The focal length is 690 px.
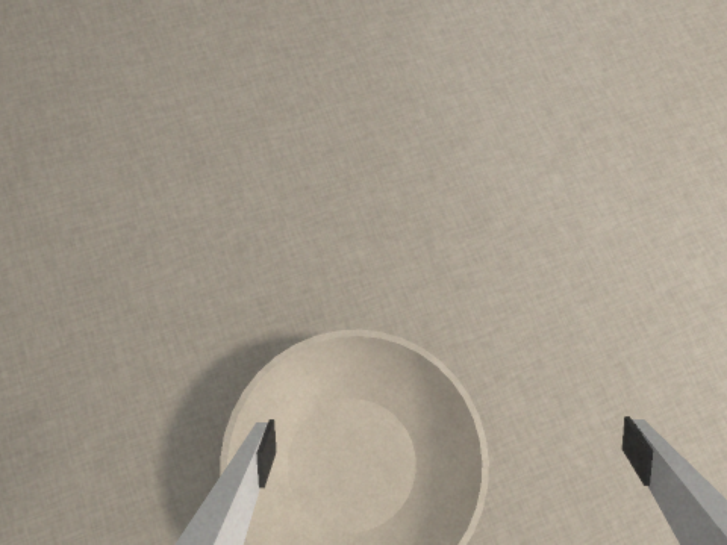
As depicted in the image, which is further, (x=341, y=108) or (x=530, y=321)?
(x=341, y=108)

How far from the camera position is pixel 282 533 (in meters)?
0.30

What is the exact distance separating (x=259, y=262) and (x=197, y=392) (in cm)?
7.1

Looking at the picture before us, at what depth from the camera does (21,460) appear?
31.8cm

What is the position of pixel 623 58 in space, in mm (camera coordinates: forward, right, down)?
(413, 156, -129)

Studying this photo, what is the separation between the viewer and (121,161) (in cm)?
36.5

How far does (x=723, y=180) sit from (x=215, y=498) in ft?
1.23

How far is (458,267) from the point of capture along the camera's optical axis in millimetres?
364

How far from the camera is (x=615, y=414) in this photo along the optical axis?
34.8cm

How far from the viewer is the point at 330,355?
1.053 ft

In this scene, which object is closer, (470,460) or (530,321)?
(470,460)

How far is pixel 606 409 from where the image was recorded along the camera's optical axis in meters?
0.35

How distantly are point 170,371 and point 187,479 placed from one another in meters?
0.05

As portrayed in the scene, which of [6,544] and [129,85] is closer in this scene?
[6,544]

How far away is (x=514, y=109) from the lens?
1.298ft

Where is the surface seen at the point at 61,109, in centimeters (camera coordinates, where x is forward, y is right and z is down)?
(37.1, -15.9, -8.6)

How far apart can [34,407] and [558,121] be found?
1.019 feet
